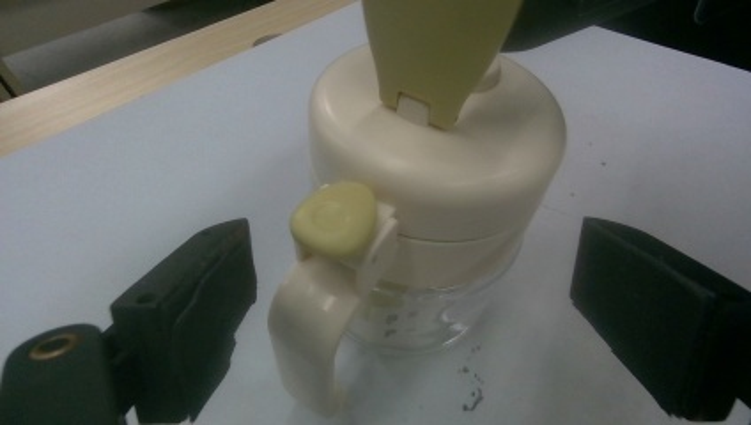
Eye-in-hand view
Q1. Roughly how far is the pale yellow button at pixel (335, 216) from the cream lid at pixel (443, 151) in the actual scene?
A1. 0.03 m.

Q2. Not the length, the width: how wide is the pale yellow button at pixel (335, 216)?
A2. 0.02 m.

